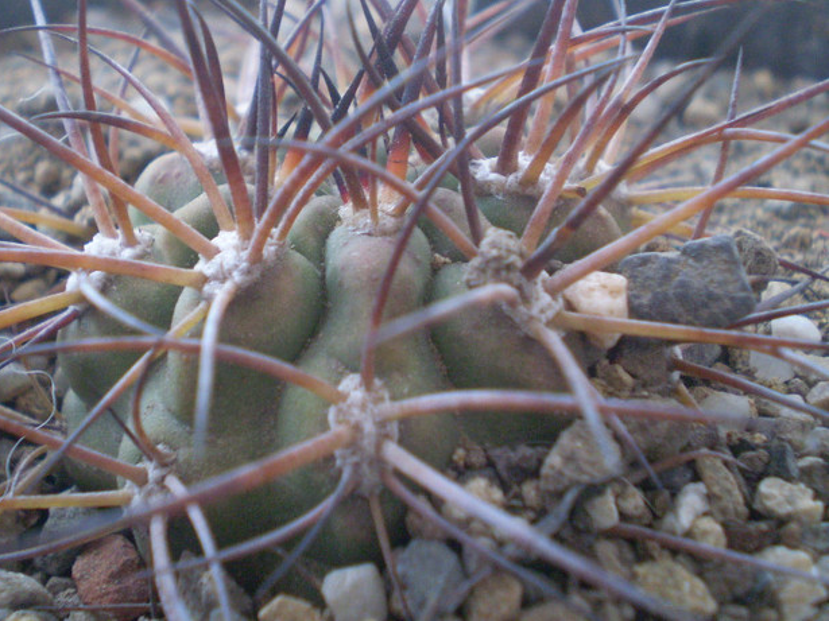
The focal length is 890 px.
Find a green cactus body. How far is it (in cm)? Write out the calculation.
Pixel: (334, 350)
Edges: (68, 407), (618, 229)
Span in the image = sqrt((618 - 68)^2 + (407 - 229)^2) = 578 px
Physical span ≈ 5.8 cm
Depth = focal length * physical span / span in the image = 890 * 5.8 / 578 = 8.9 cm
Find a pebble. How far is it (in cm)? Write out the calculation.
Pixel: (690, 284)
Edges: (630, 284), (748, 284)
Span in the image = 748 - 630 = 118 px
Physical span ≈ 1.2 cm
Depth = focal length * physical span / span in the image = 890 * 1.2 / 118 = 9.1 cm
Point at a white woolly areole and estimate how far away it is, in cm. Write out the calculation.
Pixel: (364, 429)
Edges: (356, 373), (367, 495)
Span in the image = sqrt((367 - 356)^2 + (495 - 373)^2) = 122 px
Physical span ≈ 1.1 cm
Depth = focal length * physical span / span in the image = 890 * 1.1 / 122 = 8.0 cm
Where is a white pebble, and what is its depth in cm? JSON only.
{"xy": [600, 301], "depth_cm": 9.0}
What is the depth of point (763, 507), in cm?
8.9
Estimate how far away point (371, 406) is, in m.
0.08
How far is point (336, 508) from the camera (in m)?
0.09
